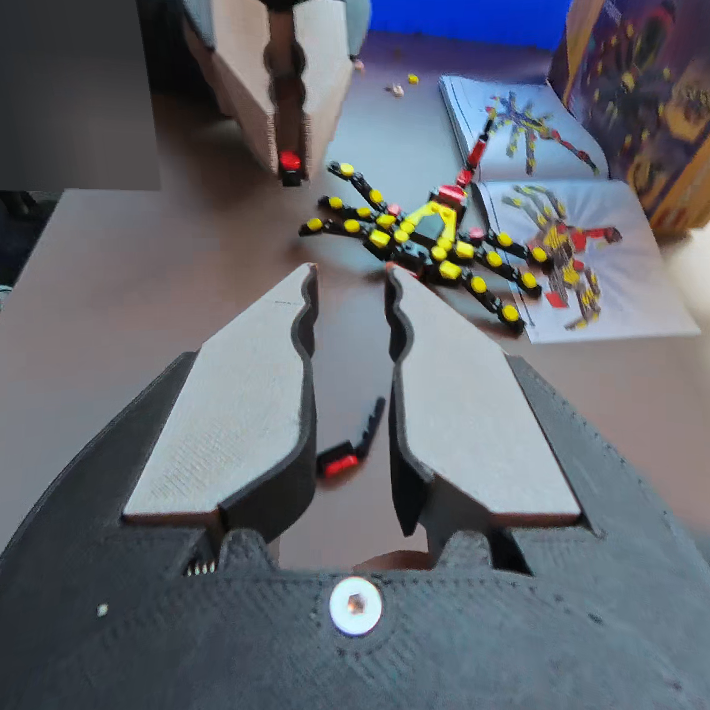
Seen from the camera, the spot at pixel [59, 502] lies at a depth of 67 millimetres.
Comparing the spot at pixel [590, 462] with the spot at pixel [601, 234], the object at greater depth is the spot at pixel [601, 234].
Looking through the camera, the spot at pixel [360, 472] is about 202 millimetres away.
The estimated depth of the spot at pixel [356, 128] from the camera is 327 millimetres.
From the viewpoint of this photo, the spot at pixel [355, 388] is 221 millimetres away.
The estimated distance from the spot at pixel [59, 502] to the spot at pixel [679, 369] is 278 millimetres.
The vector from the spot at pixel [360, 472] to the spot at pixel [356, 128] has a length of 266 millimetres.
